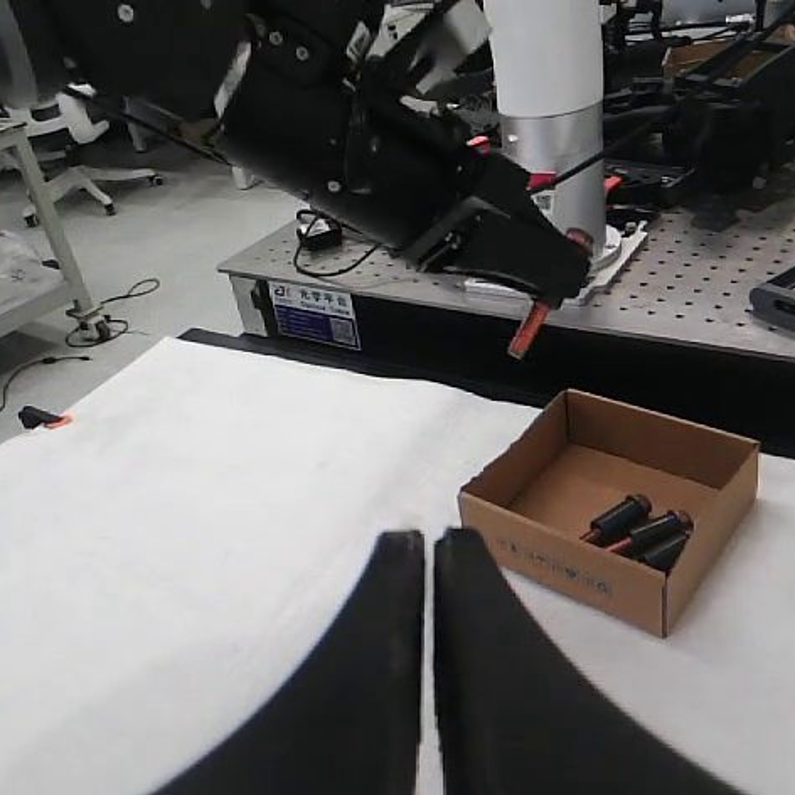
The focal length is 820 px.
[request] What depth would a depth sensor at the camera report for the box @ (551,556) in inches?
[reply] 20.3 in.
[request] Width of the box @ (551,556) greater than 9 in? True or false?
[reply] False.
